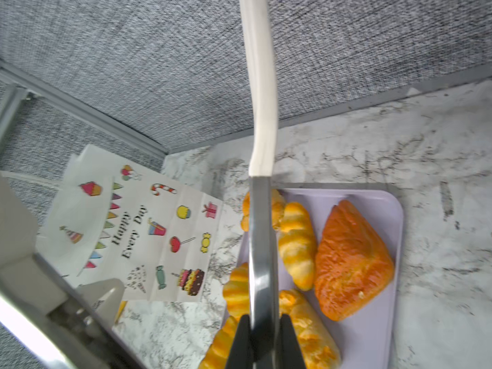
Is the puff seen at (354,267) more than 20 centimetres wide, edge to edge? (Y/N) N
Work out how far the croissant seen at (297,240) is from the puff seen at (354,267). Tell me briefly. approx 9.1 centimetres
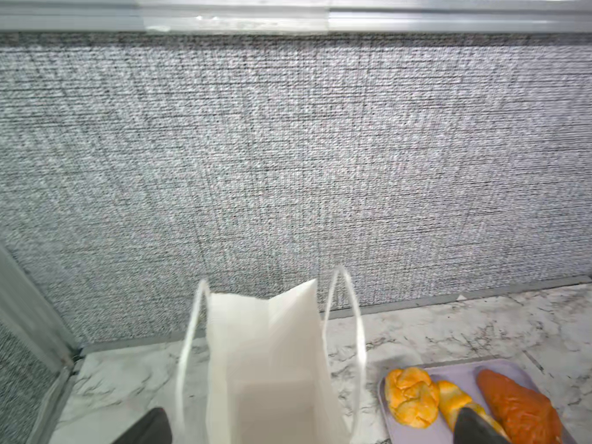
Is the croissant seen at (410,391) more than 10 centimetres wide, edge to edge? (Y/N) N
